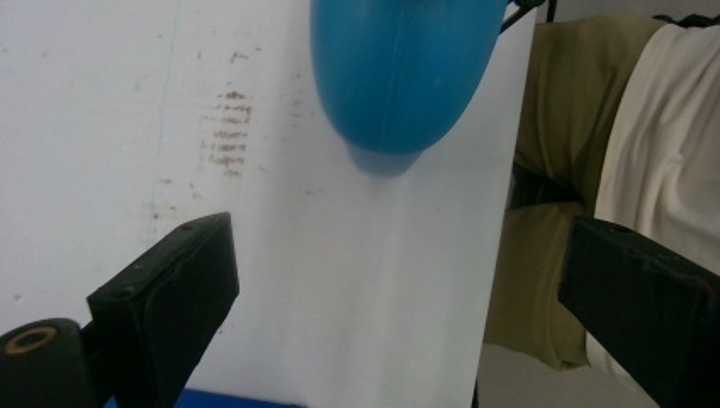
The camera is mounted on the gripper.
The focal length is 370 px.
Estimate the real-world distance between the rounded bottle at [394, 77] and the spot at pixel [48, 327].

8.5 cm.

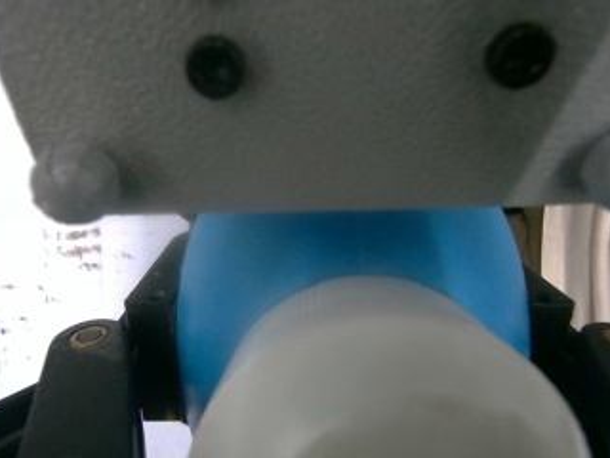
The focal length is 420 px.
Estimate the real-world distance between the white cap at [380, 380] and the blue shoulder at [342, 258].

2.7 cm.

